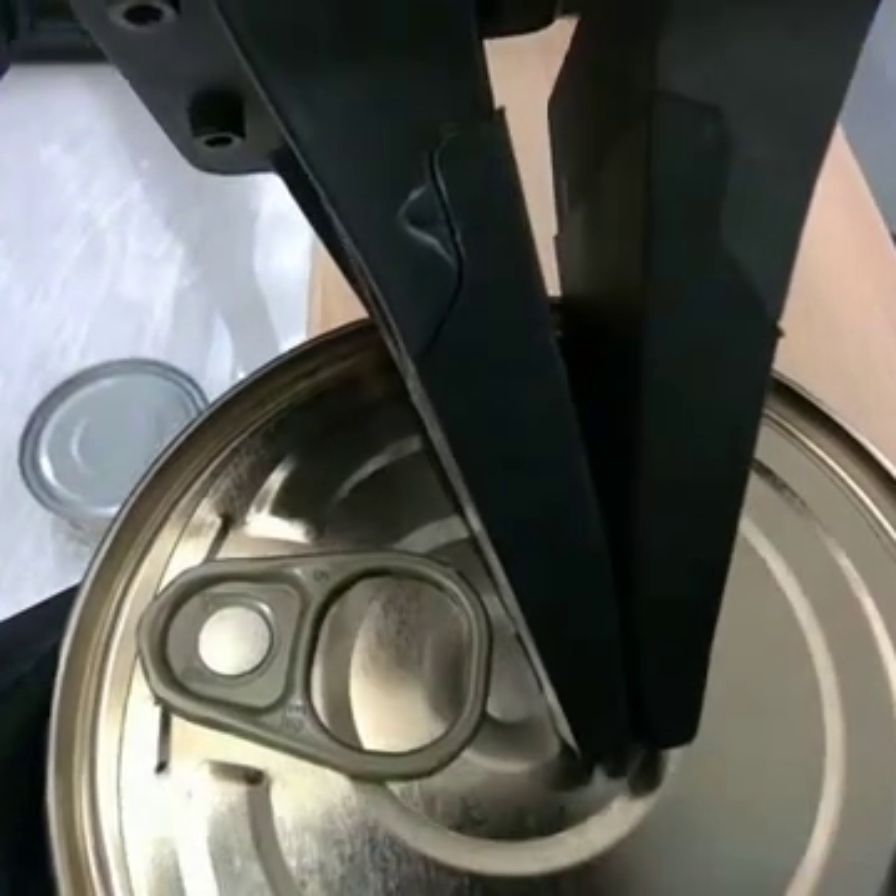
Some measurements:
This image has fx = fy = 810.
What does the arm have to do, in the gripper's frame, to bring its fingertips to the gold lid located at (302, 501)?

Left: 2.8 cm, up: 1.3 cm, back: 0.2 cm.

